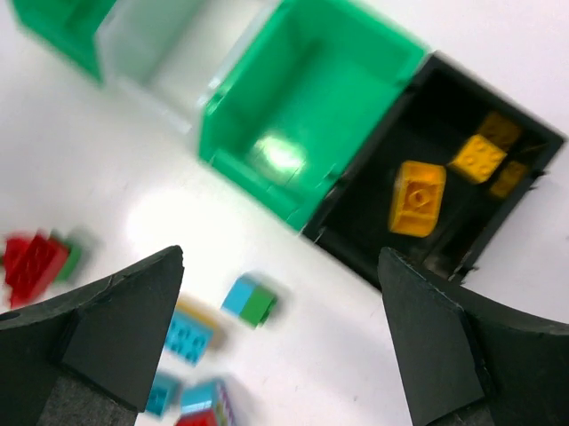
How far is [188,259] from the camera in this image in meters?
0.363

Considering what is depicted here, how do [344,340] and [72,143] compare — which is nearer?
[344,340]

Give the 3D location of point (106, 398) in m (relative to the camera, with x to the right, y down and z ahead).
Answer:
(-0.048, 0.048, 0.089)

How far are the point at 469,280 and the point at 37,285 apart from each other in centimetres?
41.9

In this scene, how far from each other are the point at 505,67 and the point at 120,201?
1.353 feet

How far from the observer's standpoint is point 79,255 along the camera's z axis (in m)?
0.370

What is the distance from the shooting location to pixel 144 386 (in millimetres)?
112

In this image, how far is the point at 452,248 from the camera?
30.5cm

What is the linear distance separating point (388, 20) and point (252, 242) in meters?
0.261

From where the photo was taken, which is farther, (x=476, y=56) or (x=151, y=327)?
(x=476, y=56)

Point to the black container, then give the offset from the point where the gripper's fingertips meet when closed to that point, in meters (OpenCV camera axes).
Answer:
(444, 98), offset (0.135, -0.114, 0.144)

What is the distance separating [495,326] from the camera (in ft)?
0.219

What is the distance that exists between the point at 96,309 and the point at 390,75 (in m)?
0.311

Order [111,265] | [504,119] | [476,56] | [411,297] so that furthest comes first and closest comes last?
[111,265], [476,56], [504,119], [411,297]

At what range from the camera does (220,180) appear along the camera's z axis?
362mm

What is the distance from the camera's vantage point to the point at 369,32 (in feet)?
0.918

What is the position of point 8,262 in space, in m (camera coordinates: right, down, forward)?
(-0.302, 0.055, 0.368)

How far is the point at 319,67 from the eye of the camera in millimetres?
351
